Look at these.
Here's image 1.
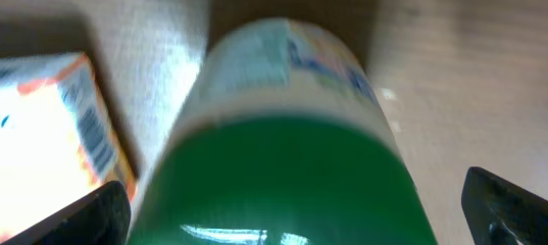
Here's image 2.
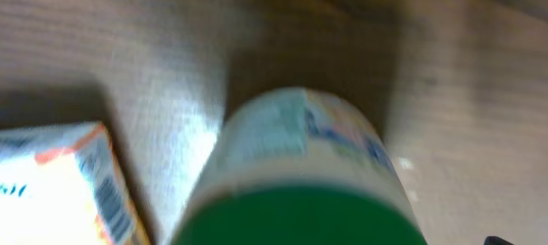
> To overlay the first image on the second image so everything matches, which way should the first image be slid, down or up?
down
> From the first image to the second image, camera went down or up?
up
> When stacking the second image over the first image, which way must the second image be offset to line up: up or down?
up
